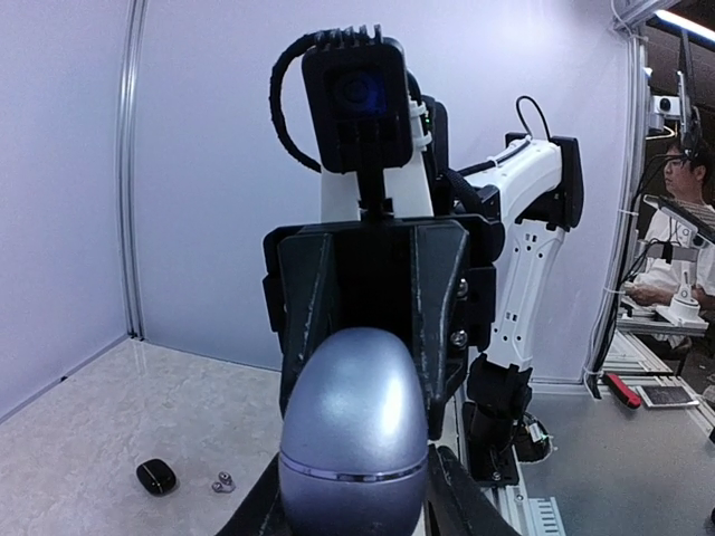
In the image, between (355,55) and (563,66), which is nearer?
(355,55)

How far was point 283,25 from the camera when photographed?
25.11 inches

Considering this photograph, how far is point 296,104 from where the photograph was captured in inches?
26.48

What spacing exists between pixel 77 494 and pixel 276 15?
33.17 inches

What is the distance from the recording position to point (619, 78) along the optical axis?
563mm

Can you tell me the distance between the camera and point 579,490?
42.7 centimetres

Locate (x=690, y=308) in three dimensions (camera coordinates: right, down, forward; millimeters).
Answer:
(1077, 129, 957)

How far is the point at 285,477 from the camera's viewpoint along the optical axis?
0.225ft

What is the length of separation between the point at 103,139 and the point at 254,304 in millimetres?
483

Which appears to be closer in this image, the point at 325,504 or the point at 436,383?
the point at 325,504

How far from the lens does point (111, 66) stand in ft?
2.115

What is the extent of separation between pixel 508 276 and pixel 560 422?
0.316 meters

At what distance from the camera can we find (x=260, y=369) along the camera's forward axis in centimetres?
72.6

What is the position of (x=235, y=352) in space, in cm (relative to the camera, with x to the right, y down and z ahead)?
(-27.1, 18.3, 82.6)

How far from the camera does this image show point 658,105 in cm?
53.6

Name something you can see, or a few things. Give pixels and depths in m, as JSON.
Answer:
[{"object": "small black rounded case", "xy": [156, 477], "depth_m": 0.396}]

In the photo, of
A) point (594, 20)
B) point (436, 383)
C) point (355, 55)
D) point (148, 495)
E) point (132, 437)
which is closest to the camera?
point (436, 383)

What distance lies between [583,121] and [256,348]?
79.2 centimetres
